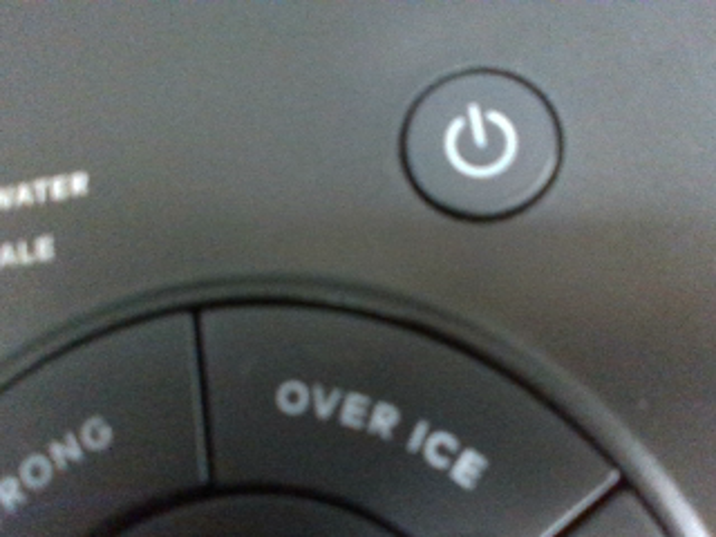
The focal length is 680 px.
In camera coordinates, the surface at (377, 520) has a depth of 48 millimeters.
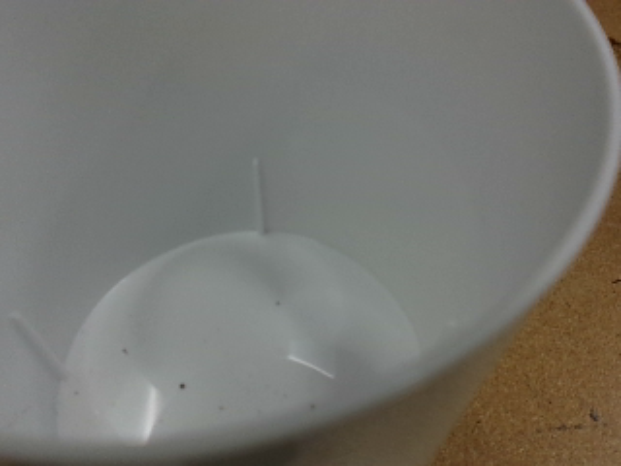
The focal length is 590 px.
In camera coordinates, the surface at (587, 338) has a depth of 378 millimeters.
